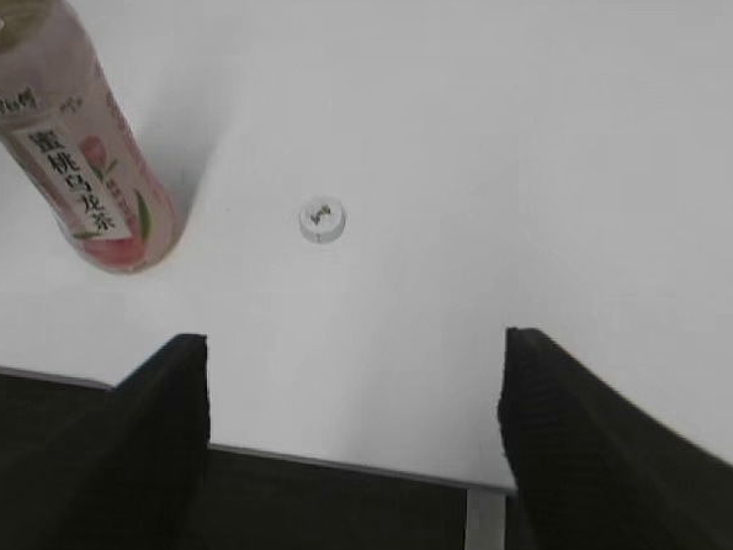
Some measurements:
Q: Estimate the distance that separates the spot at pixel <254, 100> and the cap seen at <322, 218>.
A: 5.1 inches
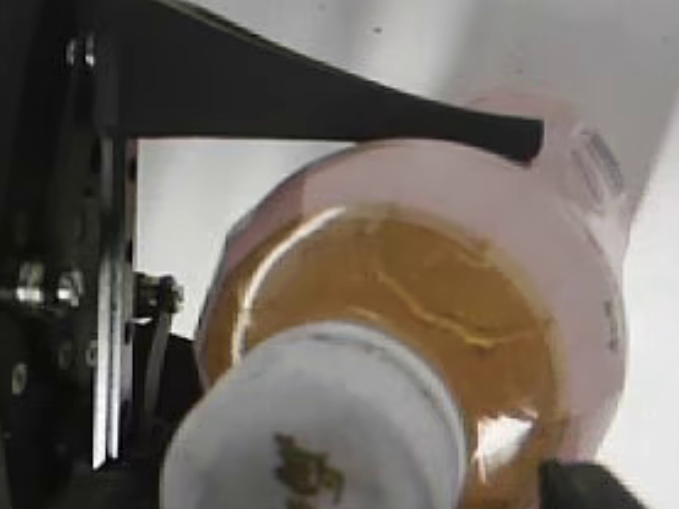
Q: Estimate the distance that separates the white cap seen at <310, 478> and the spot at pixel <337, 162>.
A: 2.6 inches
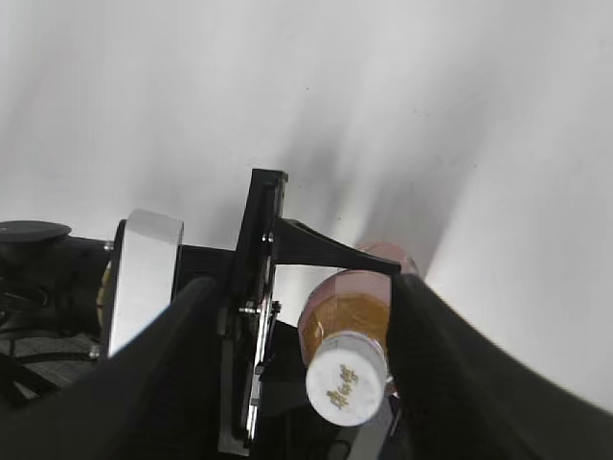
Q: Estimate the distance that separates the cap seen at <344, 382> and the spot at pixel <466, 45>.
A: 11.7 inches
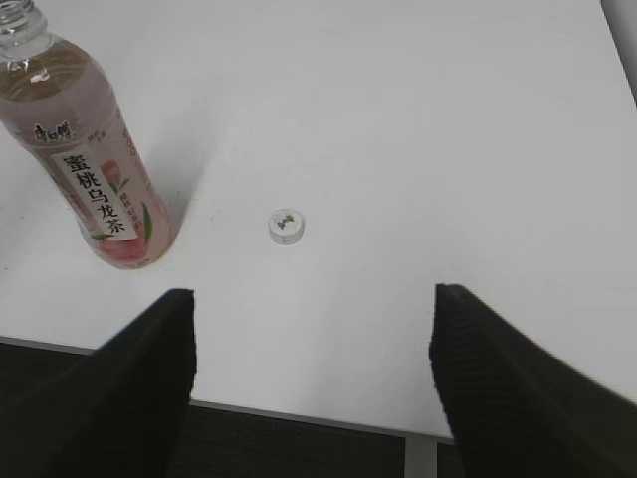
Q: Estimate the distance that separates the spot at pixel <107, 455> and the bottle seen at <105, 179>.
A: 10.4 inches
